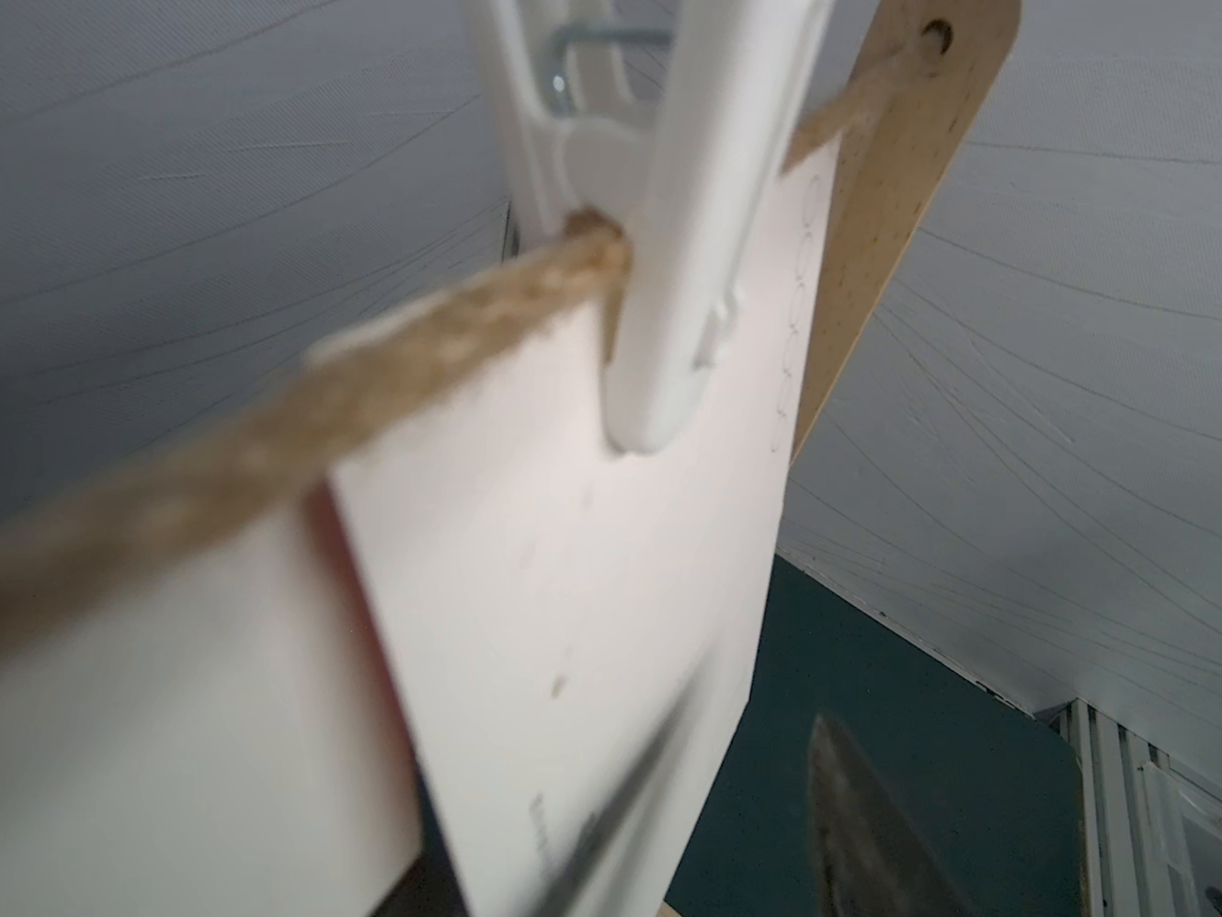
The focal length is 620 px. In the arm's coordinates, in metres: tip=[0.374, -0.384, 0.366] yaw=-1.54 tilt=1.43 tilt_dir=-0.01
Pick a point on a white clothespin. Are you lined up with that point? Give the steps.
White clothespin: at (717, 210)
Going straight down, the gripper lands at: (653, 799)
Error right in the picture ≈ -0.019 m, ignoring height (the point only appears right of the landing spot because of the viewpoint)
Error up in the picture ≈ 0.005 m
Picture right, in the arm's axes = (cos(yaw), sin(yaw)) = (cos(-1.54), sin(-1.54)) = (0.031, -1.000)
Picture up, in the arm's axes = (-sin(yaw), cos(yaw)) = (1.000, 0.031)
Move = error right × picture right + error up × picture up = -0.019 × (0.031, -1.000) + 0.005 × (1.000, 0.031) = (0.004, 0.019) m
Goal = tip + move = (0.374, -0.384) + (0.004, 0.019) = (0.378, -0.365) m
Distance to move = √(0.004² + 0.019²) = 0.019 m
Lined up (within 0.02 m)? 0.019 < 0.02, so yes
